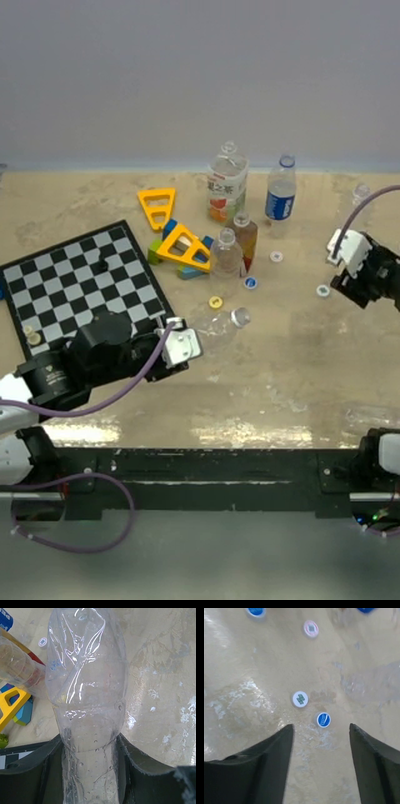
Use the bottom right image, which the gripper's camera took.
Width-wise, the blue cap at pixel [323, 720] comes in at 2.7 cm.
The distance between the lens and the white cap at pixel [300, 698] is 28.7 cm.
